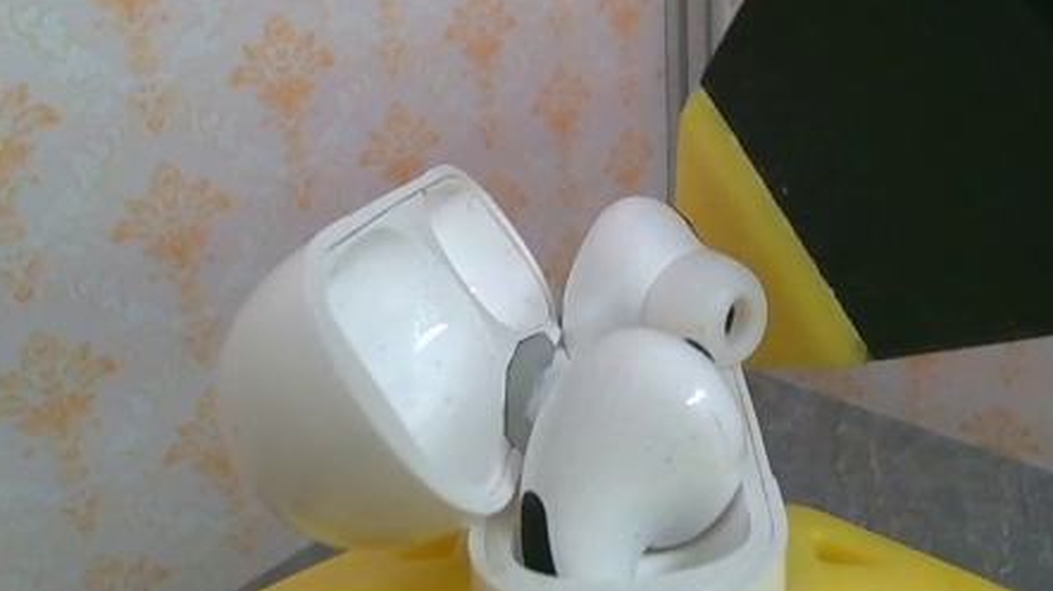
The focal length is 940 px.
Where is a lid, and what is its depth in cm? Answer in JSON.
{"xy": [370, 351], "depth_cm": 6.5}
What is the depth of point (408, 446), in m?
0.06
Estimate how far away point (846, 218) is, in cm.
9.3
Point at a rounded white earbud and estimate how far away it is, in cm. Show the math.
Location: (634, 446)
Endpoints: (527, 453), (744, 453)
Span in the image = 744 - 527 = 217 px
True span ≈ 1.5 cm
Distance = focal length × true span / span in the image = 940 × 1.5 / 217 = 6.5 cm
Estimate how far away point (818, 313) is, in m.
0.10
